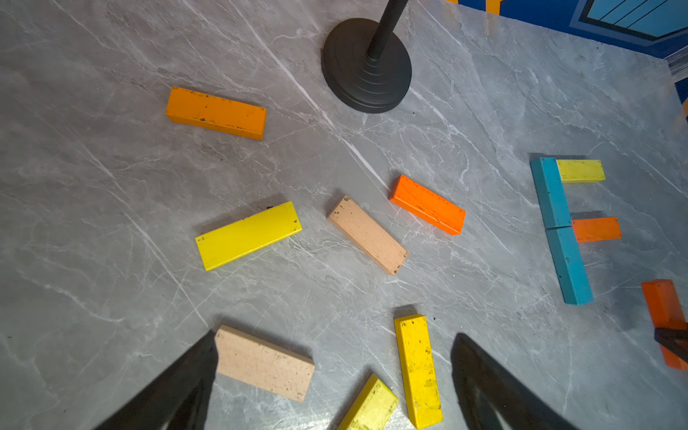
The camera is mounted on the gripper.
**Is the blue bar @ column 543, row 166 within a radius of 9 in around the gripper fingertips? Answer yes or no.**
no

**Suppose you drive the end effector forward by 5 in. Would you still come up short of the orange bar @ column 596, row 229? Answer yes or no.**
yes

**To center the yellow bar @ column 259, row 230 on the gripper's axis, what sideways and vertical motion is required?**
2.8 in left and 1.1 in down

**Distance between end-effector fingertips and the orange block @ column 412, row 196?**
8.0 in

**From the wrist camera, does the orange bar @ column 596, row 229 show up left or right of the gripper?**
right

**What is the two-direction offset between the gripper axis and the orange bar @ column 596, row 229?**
14.0 in right and 3.2 in down

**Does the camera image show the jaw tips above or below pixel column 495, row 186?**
below

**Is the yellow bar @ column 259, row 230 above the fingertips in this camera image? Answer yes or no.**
yes

